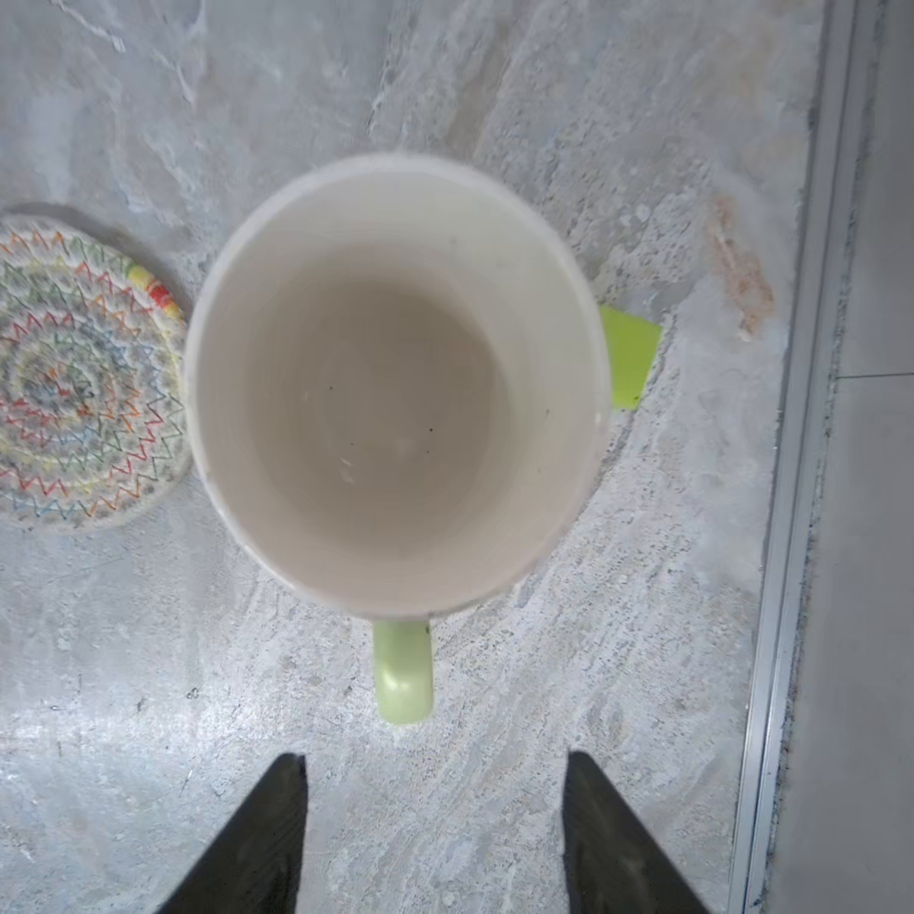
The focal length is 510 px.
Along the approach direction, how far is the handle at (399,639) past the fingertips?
3.0 cm.
